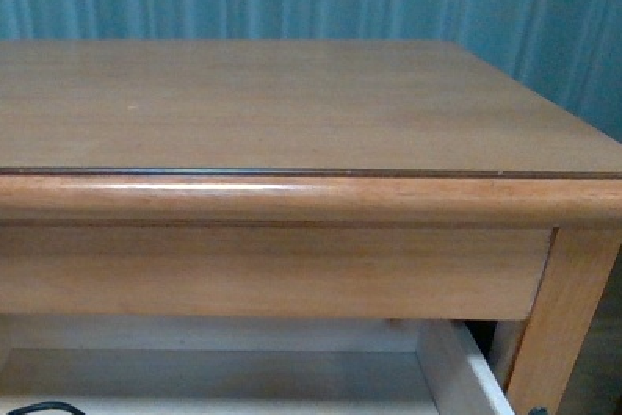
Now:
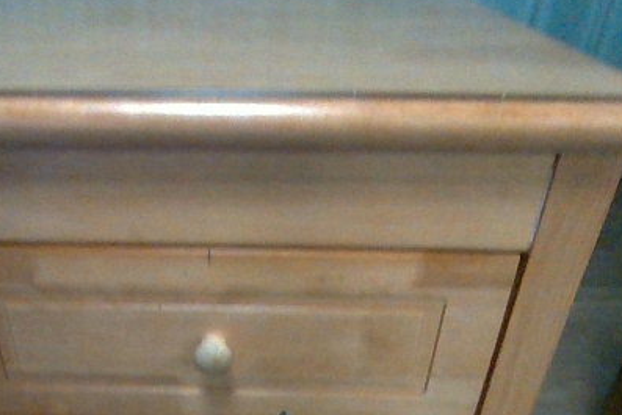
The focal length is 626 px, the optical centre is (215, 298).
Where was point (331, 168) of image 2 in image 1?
[325, 242]
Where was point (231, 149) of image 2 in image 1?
[222, 225]
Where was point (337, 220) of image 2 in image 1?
[331, 292]
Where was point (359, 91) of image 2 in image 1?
[353, 167]
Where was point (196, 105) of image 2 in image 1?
[186, 183]
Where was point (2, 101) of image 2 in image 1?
out of view
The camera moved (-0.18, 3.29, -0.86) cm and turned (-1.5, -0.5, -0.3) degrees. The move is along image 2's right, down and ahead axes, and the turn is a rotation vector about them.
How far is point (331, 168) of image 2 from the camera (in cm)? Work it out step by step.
In image 1: (325, 242)
Lens distortion: small
Corrected for the turn = (325, 242) rotated by (1.5, 0.5, 0.3) degrees = (331, 226)
Parallax in y = 226 - 168 = 58 px
Pixels from centre = 226 - 298 = -72 px
Depth = (focal length × move down - pixels from centre × move ahead) / parallax = (626 × 3.29 - (-72) × (-0.86)) / 58 = (2059.54 - 61.92) / 58 = 1997.62 / 58 = 34.4 cm
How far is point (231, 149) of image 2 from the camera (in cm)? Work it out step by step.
In image 1: (222, 225)
Lens distortion: small
Corrected for the turn = (222, 225) rotated by (1.5, 0.5, 0.3) degrees = (228, 208)
Parallax in y = 208 - 149 = 59 px
Pixels from centre = 208 - 298 = -90 px
Depth = (focal length × move down - pixels from centre × move ahead) / parallax = (626 × 3.29 - (-90) × (-0.86)) / 59 = (2059.54 - 77.4) / 59 = 1982.14 / 59 = 33.6 cm
